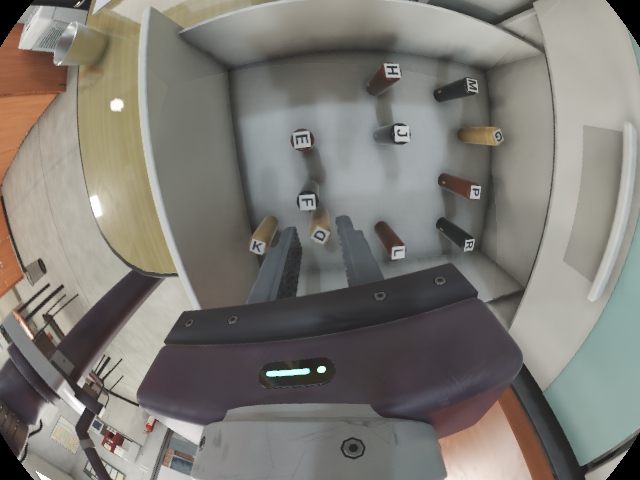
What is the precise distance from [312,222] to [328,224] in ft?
0.047

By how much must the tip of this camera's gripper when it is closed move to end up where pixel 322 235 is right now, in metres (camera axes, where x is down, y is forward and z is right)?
(0.001, -0.002, 0.003)

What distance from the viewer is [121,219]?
25.2cm

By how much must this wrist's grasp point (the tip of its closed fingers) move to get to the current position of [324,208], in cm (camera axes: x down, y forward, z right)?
(-2.8, 4.4, 0.6)

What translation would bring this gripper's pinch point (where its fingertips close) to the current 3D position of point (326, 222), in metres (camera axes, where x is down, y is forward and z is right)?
(-0.010, 0.005, 0.007)

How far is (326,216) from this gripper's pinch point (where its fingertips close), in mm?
28

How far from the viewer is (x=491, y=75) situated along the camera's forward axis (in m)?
0.157

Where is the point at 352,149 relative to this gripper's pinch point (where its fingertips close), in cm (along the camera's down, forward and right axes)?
(-8.6, 2.6, 3.4)

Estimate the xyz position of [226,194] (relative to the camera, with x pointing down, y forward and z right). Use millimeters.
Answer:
(-40, 185, -83)

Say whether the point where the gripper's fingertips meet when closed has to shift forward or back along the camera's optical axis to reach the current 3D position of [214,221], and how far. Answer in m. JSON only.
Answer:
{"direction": "back", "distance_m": 0.025}

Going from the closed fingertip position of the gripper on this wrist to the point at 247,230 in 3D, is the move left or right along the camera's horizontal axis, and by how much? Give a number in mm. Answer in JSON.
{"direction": "left", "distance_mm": 77}

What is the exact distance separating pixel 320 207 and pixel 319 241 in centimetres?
5.5

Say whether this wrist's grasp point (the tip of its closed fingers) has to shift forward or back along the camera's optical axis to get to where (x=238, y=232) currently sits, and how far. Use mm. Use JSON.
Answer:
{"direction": "forward", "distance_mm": 23}

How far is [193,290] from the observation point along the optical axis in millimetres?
122

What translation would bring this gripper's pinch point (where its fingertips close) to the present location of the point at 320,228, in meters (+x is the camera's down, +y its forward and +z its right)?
(-0.005, -0.005, 0.002)

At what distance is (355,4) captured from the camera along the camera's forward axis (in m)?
0.087

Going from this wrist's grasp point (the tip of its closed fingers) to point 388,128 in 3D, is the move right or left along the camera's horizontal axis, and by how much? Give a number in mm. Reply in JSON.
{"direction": "right", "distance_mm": 56}

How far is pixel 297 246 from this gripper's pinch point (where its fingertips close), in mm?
23

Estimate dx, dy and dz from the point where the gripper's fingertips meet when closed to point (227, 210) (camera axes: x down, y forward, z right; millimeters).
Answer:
(-21, 0, -80)

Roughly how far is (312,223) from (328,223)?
0.046 ft
